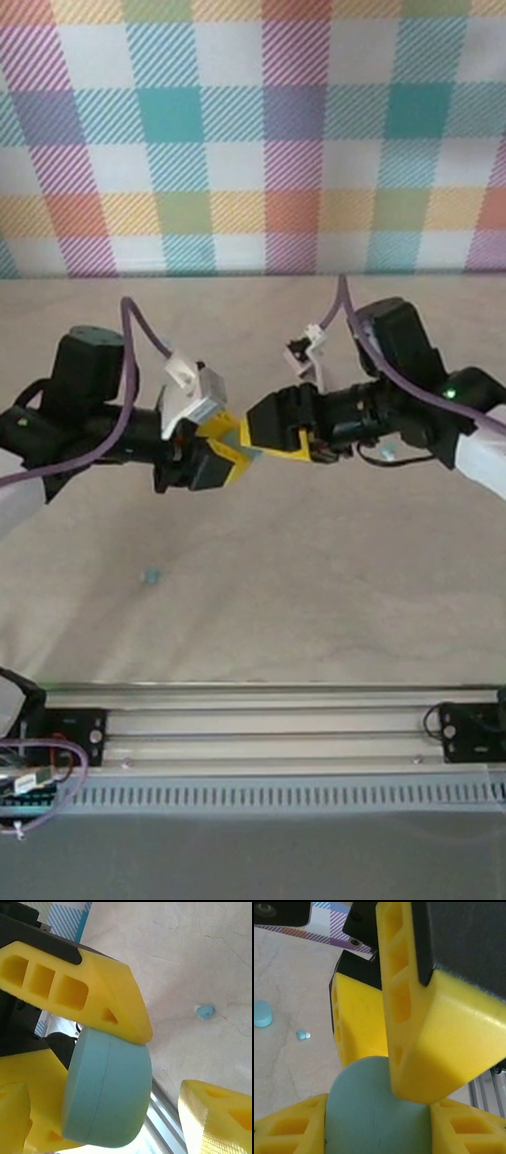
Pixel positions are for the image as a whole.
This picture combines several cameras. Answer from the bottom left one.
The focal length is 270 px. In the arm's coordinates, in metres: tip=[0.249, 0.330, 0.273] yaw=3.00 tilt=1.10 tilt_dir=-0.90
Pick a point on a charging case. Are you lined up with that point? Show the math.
Charging case: pixel (105, 1088)
Going straight down, the gripper lands at: (103, 1094)
Offset right in the picture ≈ 0.011 m
Offset up in the picture ≈ 0.004 m
Picture right, in the arm's axes = (cos(yaw), sin(yaw)) = (cos(3.00), sin(3.00)) = (-0.990, 0.141)
Picture up, in the arm's axes = (-sin(yaw), cos(yaw)) = (-0.141, -0.990)
Move = offset right · picture right + offset up · picture up = 0.011 · (-0.990, 0.141) + 0.004 · (-0.141, -0.990) = (-0.011, -0.002) m
New position = tip + move = (0.249, 0.330) + (-0.011, -0.002) = (0.238, 0.328) m
Distance to move = √((-0.011)² + (-0.002)²) = 0.011 m
Lined up (within 0.02 m)? 0.011 < 0.02, so yes
